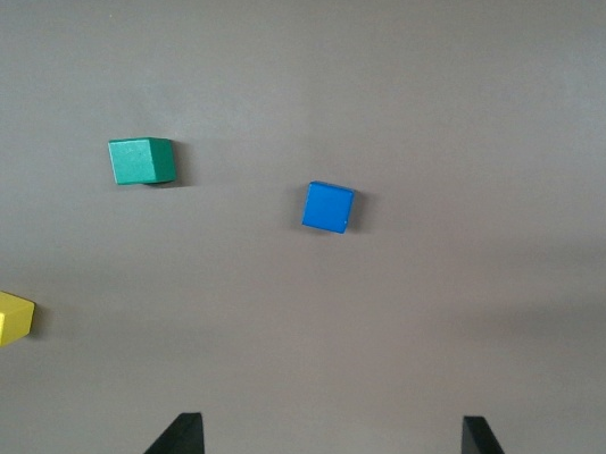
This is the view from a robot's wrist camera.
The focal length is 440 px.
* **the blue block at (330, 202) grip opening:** 5 cm
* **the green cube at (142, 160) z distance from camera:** 50 cm
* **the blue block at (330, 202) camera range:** 49 cm
